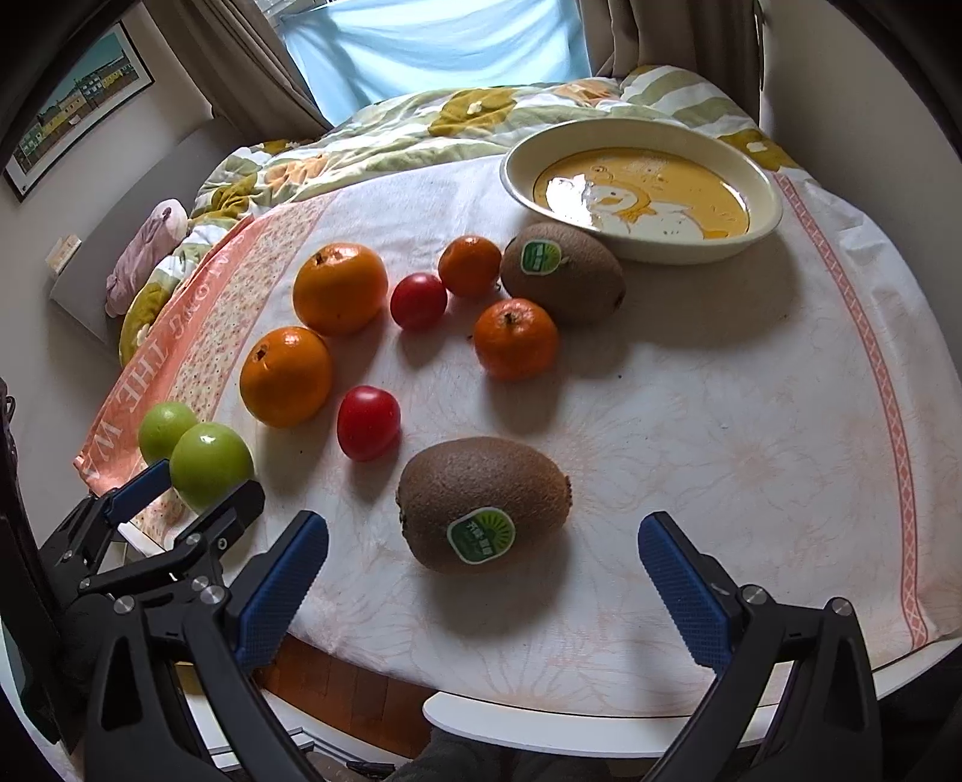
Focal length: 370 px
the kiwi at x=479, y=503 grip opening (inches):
2
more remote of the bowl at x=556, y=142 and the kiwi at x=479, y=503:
bowl
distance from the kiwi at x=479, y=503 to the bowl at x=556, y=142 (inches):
11
